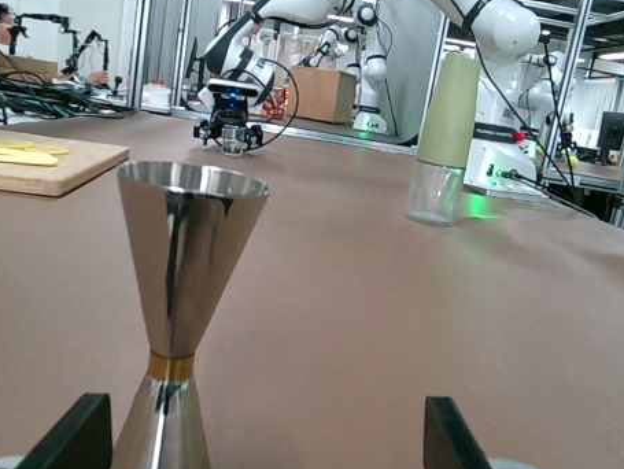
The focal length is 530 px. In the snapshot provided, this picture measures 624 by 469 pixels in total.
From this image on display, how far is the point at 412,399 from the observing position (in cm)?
28.3

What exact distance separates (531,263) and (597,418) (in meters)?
0.34

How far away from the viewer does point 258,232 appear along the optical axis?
0.55 meters

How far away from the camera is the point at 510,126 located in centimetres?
118.3

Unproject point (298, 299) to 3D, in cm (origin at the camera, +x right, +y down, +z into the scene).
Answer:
(-1.0, 4.7, 39.2)

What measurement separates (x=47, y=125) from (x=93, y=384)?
1.04 m

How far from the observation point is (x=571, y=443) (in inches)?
10.49

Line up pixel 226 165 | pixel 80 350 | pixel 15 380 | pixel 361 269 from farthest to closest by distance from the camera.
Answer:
pixel 226 165 → pixel 361 269 → pixel 80 350 → pixel 15 380

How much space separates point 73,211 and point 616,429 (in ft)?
1.55

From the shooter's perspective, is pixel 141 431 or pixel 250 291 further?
pixel 250 291

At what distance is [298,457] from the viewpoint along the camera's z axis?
222mm

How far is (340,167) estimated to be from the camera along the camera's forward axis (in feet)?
4.04

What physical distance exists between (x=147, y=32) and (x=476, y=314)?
1.71 meters

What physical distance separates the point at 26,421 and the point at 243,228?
0.13 metres

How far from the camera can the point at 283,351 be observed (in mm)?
310

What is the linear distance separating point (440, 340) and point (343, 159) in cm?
109.4

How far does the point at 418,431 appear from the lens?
25.6cm

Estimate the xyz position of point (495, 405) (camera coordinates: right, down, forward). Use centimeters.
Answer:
(9.9, 9.1, 29.1)

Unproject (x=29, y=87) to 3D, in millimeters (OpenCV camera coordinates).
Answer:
(-802, -418, 1465)

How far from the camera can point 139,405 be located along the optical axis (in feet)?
0.59

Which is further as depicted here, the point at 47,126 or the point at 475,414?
the point at 47,126

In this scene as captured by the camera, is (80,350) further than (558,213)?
No

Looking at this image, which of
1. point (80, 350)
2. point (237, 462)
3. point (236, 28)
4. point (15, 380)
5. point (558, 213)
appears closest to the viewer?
point (237, 462)
